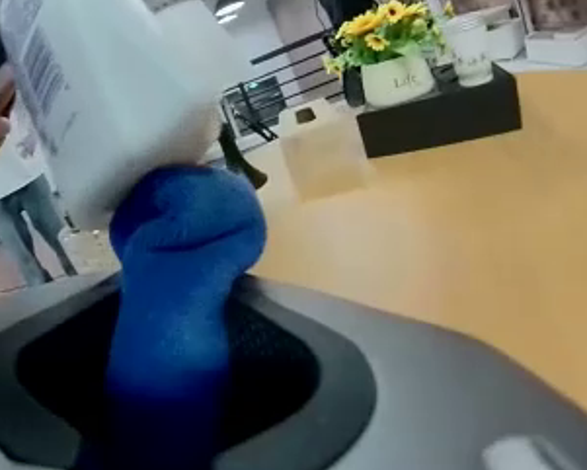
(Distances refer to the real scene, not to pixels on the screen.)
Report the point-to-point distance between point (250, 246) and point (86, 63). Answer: 7.5 centimeters
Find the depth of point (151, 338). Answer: 8.3 centimeters
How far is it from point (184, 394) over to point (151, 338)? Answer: 1.9 centimeters
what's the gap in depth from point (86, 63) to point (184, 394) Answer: 3.1 centimeters
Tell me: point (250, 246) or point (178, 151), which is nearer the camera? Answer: point (178, 151)
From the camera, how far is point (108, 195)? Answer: 6.6 centimeters
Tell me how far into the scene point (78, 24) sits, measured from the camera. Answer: 5.0 centimeters
